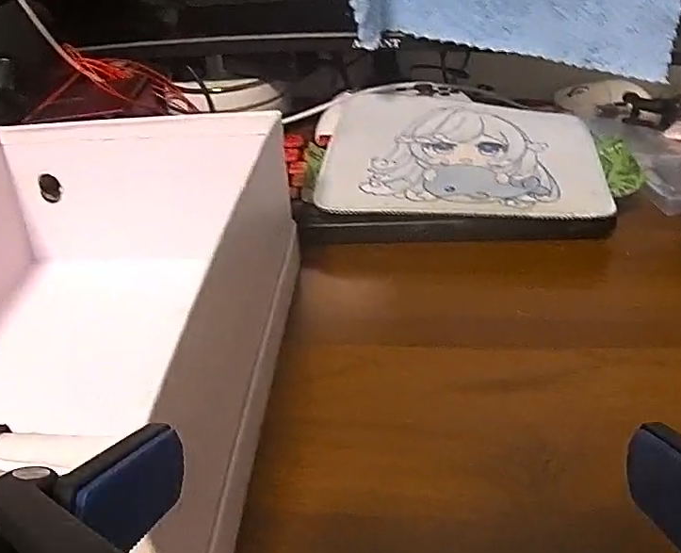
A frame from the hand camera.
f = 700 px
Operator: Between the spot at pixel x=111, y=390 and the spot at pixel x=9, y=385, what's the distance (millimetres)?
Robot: 71 millimetres
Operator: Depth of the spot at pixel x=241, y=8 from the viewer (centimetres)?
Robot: 59.6 centimetres
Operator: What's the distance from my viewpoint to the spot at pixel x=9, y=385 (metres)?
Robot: 0.393 metres
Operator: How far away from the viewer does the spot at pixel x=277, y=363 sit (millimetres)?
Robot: 402 millimetres
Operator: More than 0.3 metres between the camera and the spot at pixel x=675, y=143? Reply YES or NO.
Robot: YES
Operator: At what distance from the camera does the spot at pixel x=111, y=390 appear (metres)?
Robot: 0.387 metres
